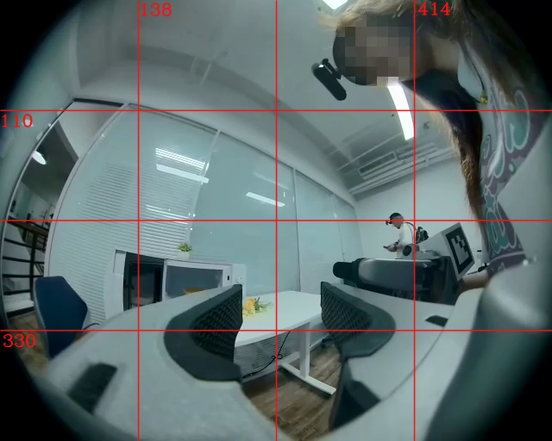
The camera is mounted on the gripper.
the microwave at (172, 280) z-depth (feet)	1.8
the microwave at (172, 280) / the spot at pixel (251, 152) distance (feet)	4.6
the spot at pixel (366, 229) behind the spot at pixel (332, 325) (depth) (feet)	8.7
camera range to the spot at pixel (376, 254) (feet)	7.8
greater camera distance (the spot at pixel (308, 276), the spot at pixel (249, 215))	spot at pixel (308, 276)
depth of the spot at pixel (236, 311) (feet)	0.3
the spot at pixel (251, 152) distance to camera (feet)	4.5
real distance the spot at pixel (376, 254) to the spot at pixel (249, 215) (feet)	9.2
